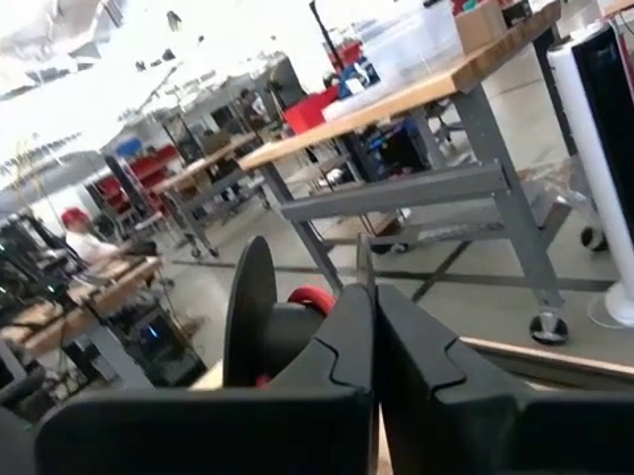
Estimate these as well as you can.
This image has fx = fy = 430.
| distance camera to pixel (614, 139) (feet) | 3.8 |
| distance camera to pixel (465, 288) (feet) | 6.6 |
| distance camera to pixel (593, 98) (feet) | 3.7 |
| distance camera to pixel (527, 111) (feet) | 12.2 |
| distance camera to pixel (151, 133) (feet) | 17.0 |
| distance camera to pixel (440, 96) (feet) | 3.7 |
| real distance pixel (69, 143) to pixel (593, 98) (feet) | 16.7 |
| pixel (69, 143) distance to camera (feet) | 15.6 |
